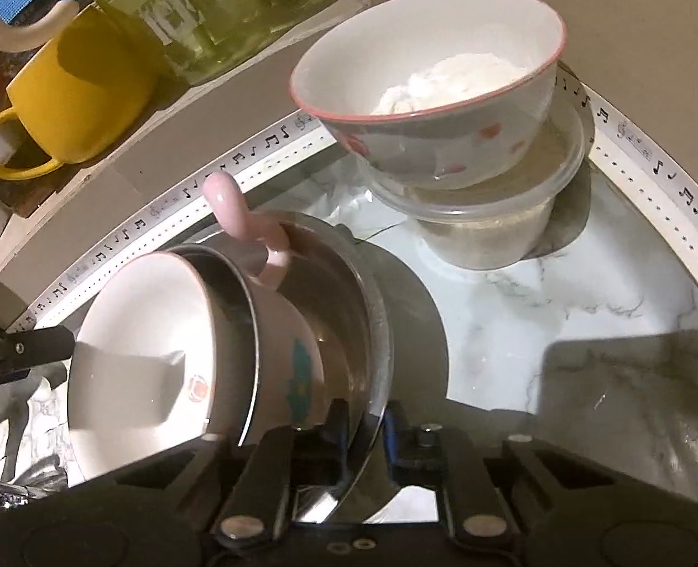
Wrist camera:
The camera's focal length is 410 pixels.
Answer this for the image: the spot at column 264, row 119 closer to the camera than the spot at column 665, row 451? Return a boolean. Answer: False
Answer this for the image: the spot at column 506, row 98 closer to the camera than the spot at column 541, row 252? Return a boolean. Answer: True
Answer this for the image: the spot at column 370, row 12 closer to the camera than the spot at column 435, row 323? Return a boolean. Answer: True
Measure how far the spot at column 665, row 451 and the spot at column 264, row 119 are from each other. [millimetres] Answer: Approximately 281 mm.
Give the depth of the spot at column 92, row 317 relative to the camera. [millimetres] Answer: Approximately 161 mm.
